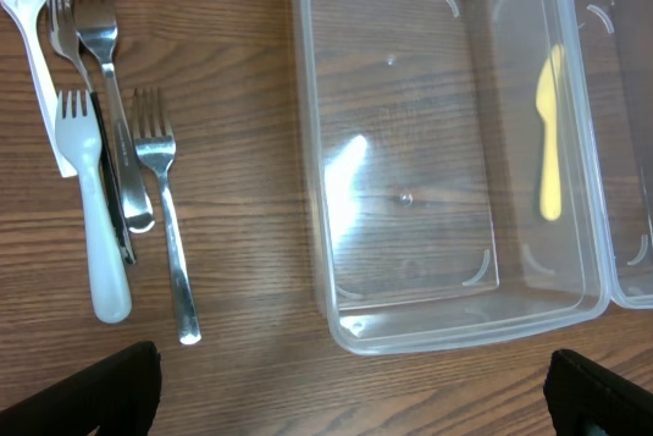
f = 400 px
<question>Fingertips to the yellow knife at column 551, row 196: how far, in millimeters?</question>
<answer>255 mm.</answer>
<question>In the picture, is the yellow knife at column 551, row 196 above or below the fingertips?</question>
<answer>The yellow knife at column 551, row 196 appears above the fingertips in the picture.</answer>
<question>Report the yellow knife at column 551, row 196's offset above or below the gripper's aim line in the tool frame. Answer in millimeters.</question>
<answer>It's 41 mm down.</answer>
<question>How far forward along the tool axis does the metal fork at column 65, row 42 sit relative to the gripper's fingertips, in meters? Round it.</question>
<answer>Around 0.22 m to go.</answer>
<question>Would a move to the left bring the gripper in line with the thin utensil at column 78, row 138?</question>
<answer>Yes</answer>
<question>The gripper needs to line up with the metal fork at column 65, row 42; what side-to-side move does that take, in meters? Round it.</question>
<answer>From here, 0.20 m to the left.</answer>
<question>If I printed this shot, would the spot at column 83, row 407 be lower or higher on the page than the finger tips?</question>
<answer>In the shot, the spot at column 83, row 407 appears lower than the finger tips.</answer>
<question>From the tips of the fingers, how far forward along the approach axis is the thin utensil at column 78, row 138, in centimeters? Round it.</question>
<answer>18 cm in the pointing direction.</answer>
